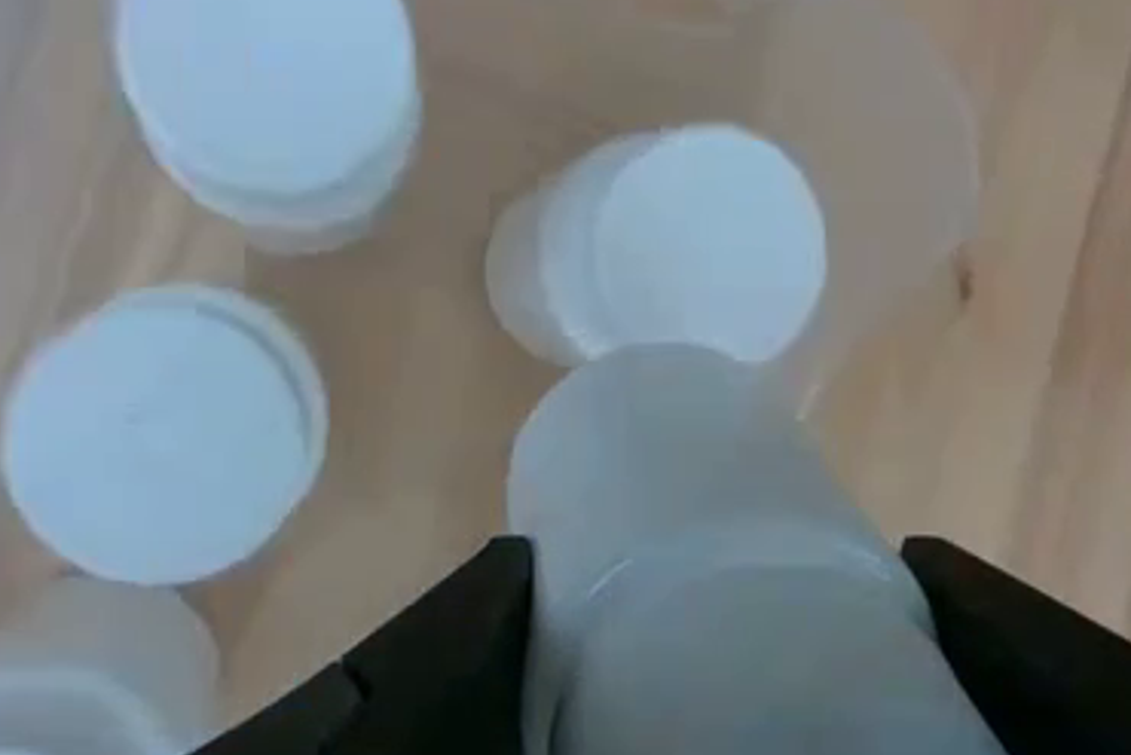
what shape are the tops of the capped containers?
the tops are round.
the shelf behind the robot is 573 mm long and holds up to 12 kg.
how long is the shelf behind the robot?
573 mm
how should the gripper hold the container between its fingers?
gently, without squeezing too hard
Which has the lower depth value, the held bottle at (741, 673) or the standing bottles at (160, 429)?
The held bottle
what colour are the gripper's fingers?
the gripper's fingers are black.
